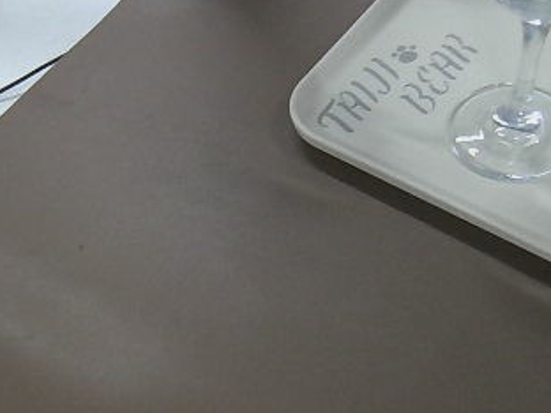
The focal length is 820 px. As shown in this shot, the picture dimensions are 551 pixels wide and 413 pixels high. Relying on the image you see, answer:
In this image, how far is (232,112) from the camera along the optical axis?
0.509 meters

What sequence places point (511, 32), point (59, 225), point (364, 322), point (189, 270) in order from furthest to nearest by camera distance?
point (511, 32) > point (59, 225) > point (189, 270) > point (364, 322)

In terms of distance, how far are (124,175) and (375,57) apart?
17.1 cm

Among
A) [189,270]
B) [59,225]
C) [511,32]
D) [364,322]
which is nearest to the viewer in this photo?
[364,322]

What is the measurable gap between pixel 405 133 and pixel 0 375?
0.857 ft

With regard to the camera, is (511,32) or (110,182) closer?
(110,182)

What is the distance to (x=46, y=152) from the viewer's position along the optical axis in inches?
19.92

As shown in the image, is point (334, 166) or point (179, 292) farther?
point (334, 166)

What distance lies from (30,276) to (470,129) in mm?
261

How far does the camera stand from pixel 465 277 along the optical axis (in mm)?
423

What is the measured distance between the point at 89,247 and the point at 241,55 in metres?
0.165

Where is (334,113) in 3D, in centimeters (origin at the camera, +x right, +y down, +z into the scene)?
(3.5, -5.5, 49.7)

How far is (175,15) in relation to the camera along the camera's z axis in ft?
1.863

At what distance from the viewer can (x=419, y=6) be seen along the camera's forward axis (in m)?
0.544

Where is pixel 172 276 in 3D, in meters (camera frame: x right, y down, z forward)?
(-0.056, 0.038, 0.442)

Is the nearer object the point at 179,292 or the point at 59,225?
the point at 179,292

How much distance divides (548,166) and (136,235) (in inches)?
9.02

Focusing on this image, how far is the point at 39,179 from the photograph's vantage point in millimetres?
494

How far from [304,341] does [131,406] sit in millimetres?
92

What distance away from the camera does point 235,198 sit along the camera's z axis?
0.469 metres

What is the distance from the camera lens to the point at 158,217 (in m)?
0.466

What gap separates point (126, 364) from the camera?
0.412 meters

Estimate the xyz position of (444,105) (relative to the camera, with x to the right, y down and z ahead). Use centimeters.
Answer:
(9.8, -5.9, 49.2)
